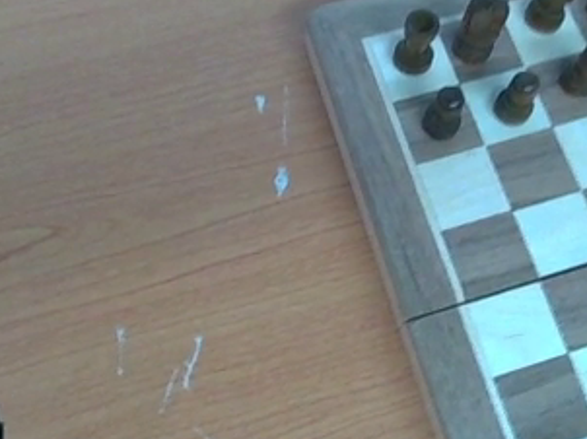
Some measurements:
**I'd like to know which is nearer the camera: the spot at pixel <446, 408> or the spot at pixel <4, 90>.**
That would be the spot at pixel <446, 408>.

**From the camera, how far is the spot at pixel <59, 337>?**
Around 31.8 centimetres.

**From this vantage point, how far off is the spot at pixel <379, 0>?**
33.3 centimetres.

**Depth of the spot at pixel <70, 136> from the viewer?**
Somewhere near 34.3 centimetres.

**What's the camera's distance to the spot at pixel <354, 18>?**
It's about 33.1 centimetres away.

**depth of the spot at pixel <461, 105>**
That's 29.3 centimetres.

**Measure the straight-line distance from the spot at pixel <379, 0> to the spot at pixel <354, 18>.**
Somewhere around 1.5 centimetres.

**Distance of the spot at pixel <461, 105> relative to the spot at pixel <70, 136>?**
roughly 17.3 centimetres

